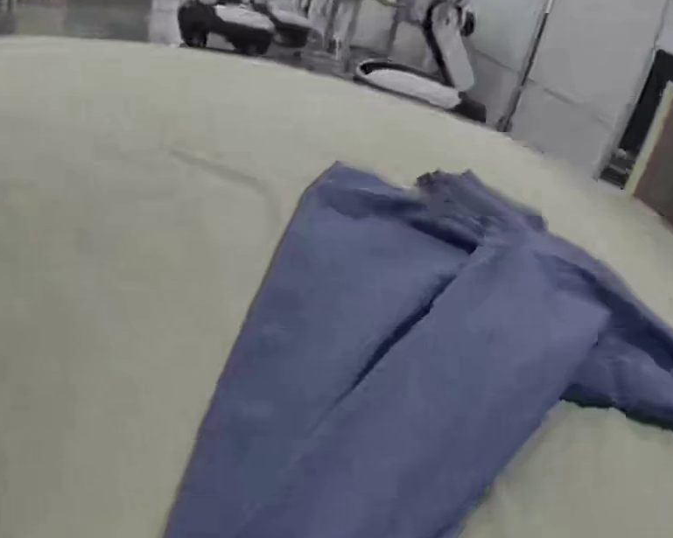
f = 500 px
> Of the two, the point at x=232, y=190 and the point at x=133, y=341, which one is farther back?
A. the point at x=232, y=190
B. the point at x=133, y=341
A.
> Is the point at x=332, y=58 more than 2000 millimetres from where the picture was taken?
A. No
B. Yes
B.
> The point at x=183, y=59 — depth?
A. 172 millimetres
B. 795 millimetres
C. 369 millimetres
B.
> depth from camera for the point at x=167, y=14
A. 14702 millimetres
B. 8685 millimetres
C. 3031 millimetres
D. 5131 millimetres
D.
